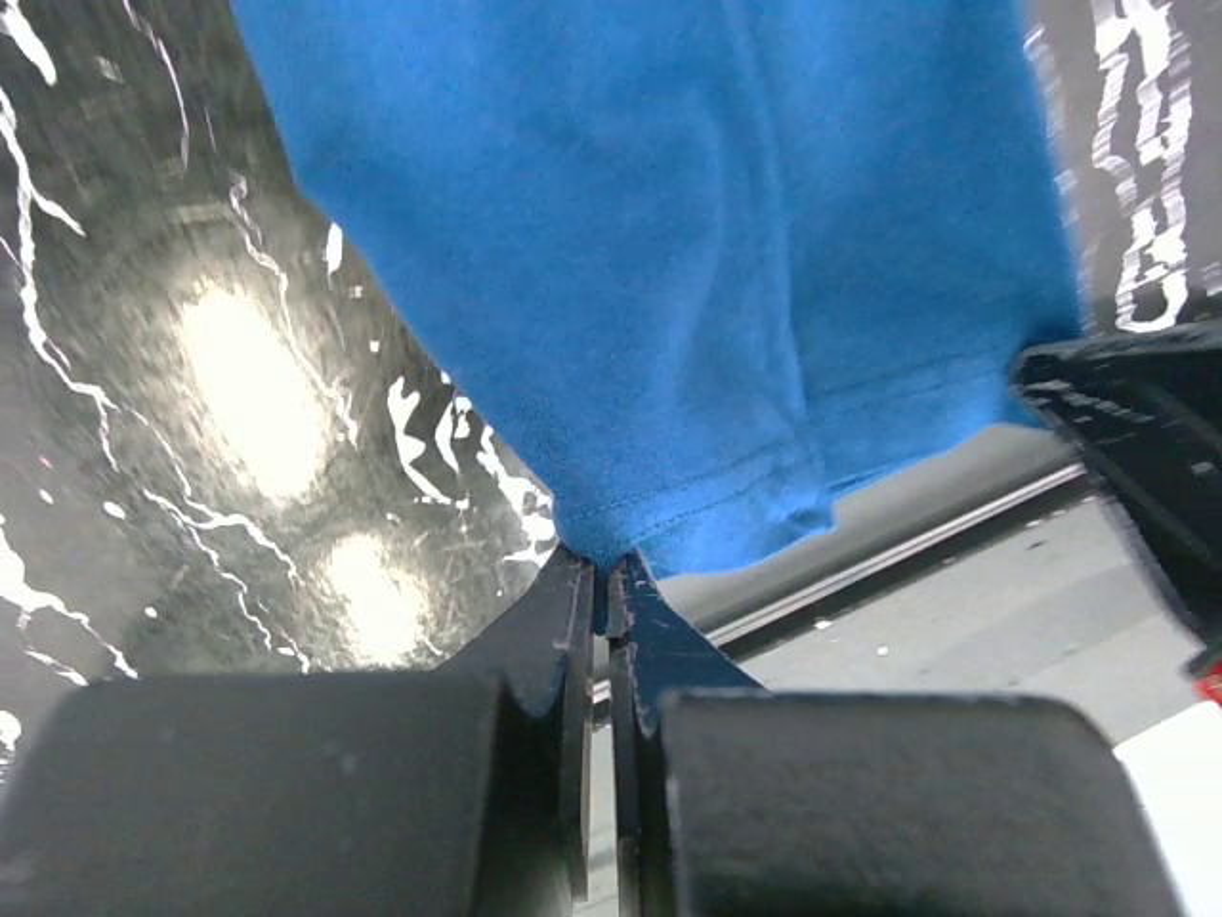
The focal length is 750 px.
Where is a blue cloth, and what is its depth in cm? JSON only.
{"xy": [732, 253], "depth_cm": 18.2}
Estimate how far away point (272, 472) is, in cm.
19.5
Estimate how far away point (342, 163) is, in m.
0.166
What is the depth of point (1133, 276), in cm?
24.3
